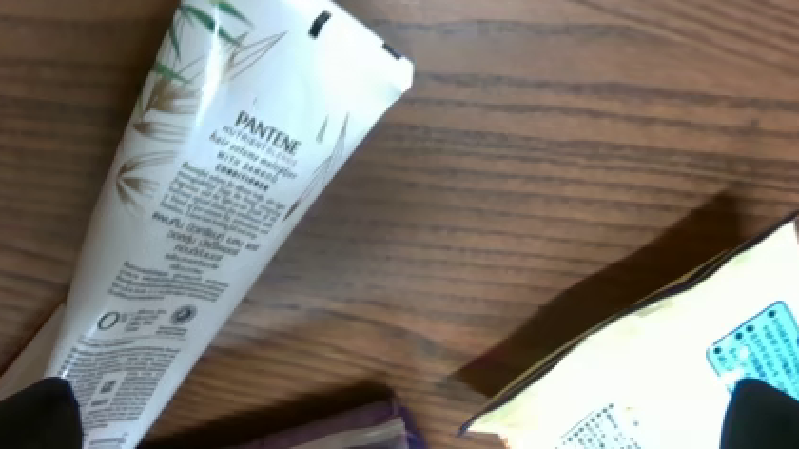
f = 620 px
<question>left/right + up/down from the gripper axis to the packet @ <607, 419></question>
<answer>right by 0.077 m, down by 0.093 m</answer>
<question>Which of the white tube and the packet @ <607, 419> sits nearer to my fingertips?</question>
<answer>the white tube</answer>
